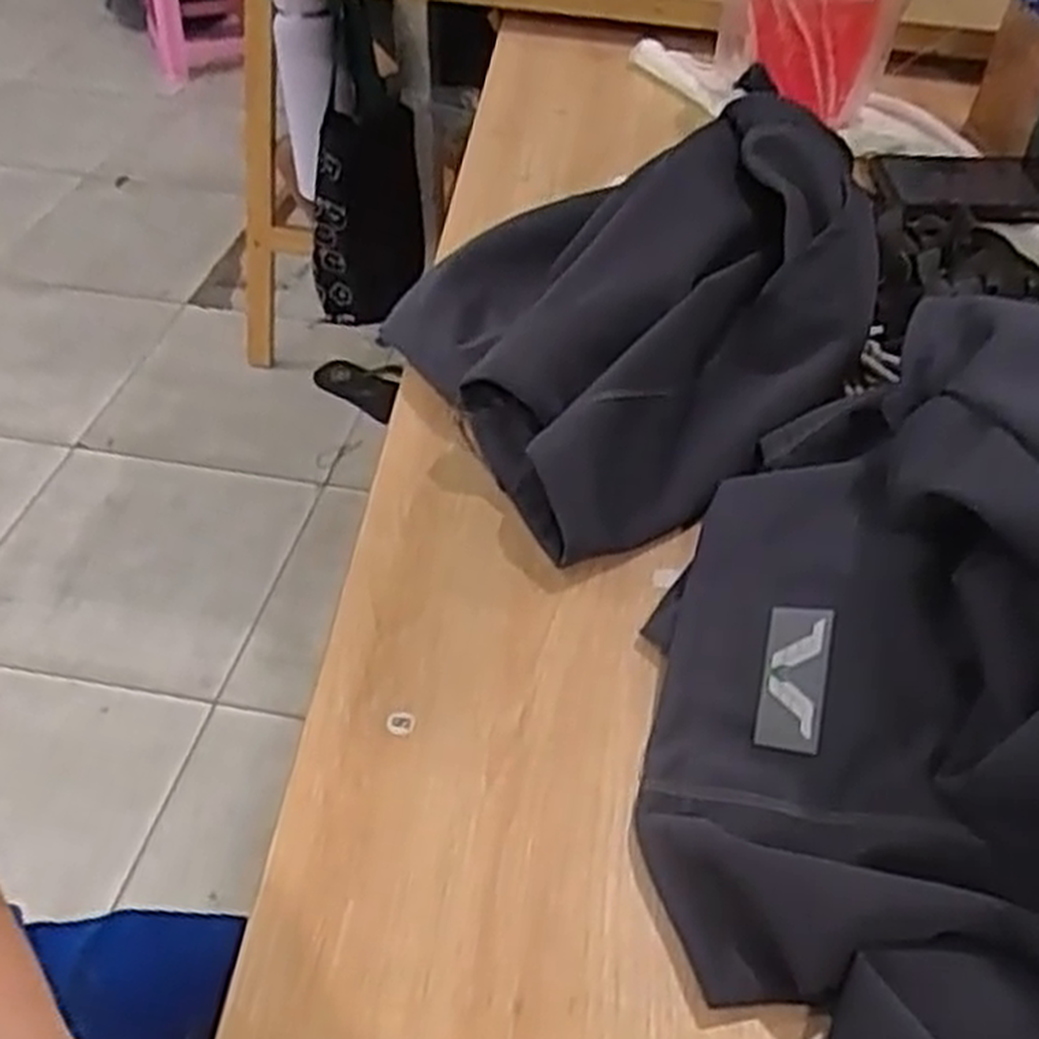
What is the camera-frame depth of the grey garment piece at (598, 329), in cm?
60.0
